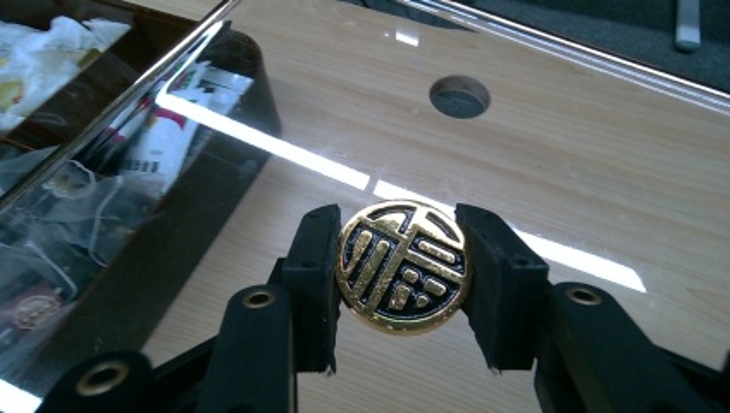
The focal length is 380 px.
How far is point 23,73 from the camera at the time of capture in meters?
0.25

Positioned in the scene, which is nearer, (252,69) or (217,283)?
(217,283)

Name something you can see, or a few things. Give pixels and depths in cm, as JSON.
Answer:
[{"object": "round knob", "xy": [402, 265], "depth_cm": 8.4}]

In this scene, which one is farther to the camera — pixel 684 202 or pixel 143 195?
pixel 684 202

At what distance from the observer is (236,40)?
259 millimetres

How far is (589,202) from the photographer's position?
25.7 cm

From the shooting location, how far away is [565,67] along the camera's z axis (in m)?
0.32

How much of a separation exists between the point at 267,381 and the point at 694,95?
0.40m

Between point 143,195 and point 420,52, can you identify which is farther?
point 420,52

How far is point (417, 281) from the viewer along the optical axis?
0.08 meters

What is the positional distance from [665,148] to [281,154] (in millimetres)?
288

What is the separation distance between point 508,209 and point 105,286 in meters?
0.24

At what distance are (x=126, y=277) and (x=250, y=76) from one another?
156 mm

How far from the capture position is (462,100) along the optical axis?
30.6 cm

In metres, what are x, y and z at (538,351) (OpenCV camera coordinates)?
(0.033, 0.028, 0.072)

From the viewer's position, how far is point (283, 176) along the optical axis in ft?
0.89

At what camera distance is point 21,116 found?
0.24 metres

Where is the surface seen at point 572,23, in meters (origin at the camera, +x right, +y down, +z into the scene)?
(0.774, -0.681, 1.381)
